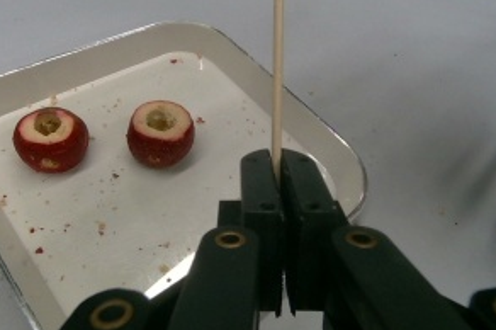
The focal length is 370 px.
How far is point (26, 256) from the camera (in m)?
0.140
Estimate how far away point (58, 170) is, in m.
0.159
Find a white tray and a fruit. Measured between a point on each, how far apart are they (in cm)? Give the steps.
White tray: at (89, 230), depth ≈ 15.1 cm
Fruit: at (51, 130), depth ≈ 16.1 cm
Difference in the image plane ≈ 4.7 cm
Depth difference = 16.1 - 15.1 = 1.0 cm
Straight-line distance = sqrt(difference in the image plane^2 + depth difference^2) = sqrt(4.7^2 + 1.0^2) = 4.8 cm
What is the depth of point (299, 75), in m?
0.240
